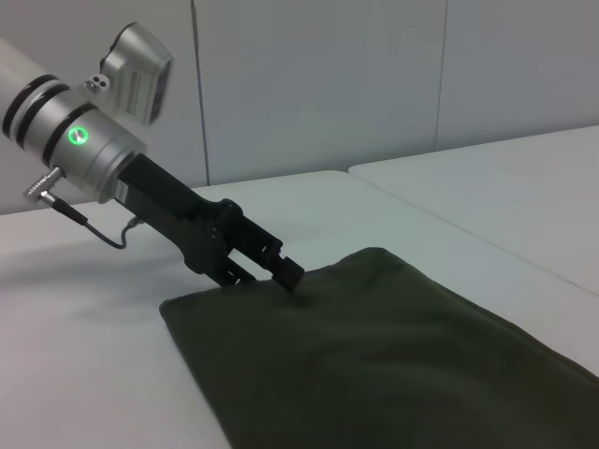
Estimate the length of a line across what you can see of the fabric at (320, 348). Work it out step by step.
Actual span ≈ 25.9 cm
Endpoints: (179, 348), (547, 348)
Span in the image = 547 − 179 = 368 px
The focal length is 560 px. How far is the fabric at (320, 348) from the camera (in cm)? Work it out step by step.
Distance from the camera = focal length × actual span / span in the image = 560 × 25.9 / 368 = 39.4 cm
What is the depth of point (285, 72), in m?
0.788
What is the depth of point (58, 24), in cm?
65.2
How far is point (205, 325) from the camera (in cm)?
42.4
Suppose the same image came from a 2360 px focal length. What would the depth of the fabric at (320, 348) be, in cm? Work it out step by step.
Distance from the camera = focal length × actual span / span in the image = 2360 × 25.9 / 368 = 166.1 cm
